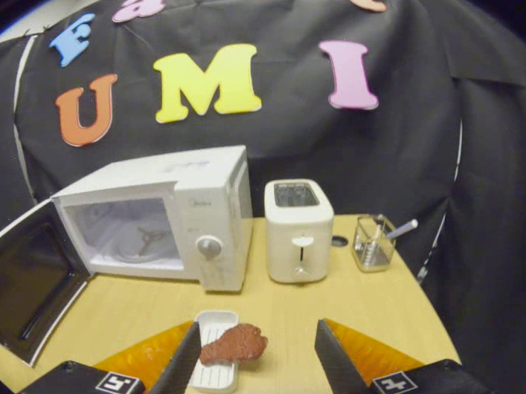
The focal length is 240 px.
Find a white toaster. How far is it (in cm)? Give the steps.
Pixel: (298, 210)
Edge pixels: (266, 232), (332, 229)
Apparent size = √((332 - 266)² + (232 - 229)²) = 66 px
Real size ≈ 12.1 cm
Distance from the camera = focal length · real size / apparent size = 240 · 12.1 / 66 = 44.0 cm
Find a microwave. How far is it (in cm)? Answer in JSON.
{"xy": [156, 192], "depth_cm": 37.4}
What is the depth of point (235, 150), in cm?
56.2
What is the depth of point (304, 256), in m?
0.440
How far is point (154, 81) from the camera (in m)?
0.615
